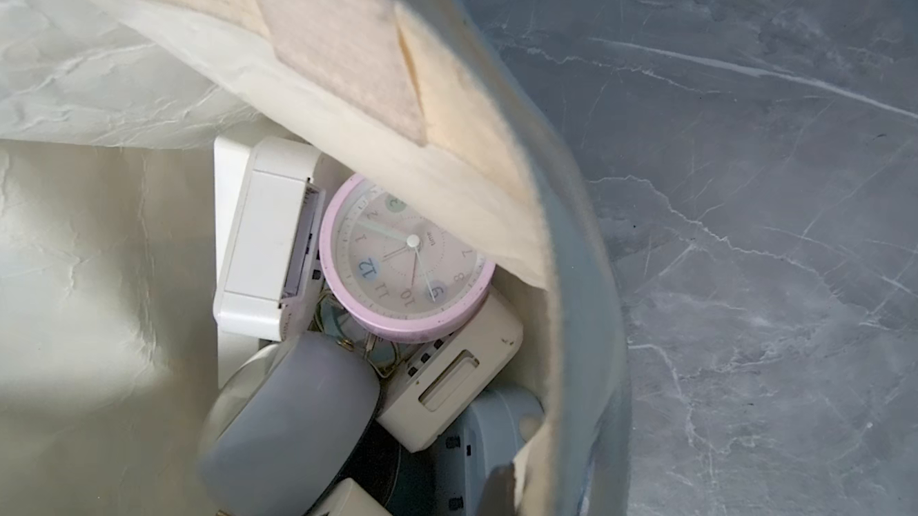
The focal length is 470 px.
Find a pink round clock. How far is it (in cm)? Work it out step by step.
Location: (407, 279)
Edges: (321, 222), (466, 320)
Apparent size = √((466 − 321)² + (320 − 222)²) = 175 px
Real size ≈ 8.1 cm
Distance from the camera = focal length × real size ÷ apparent size = 470 × 8.1 ÷ 175 = 21.8 cm
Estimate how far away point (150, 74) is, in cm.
16.6
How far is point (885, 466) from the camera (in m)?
0.266
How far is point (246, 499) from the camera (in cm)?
21.0
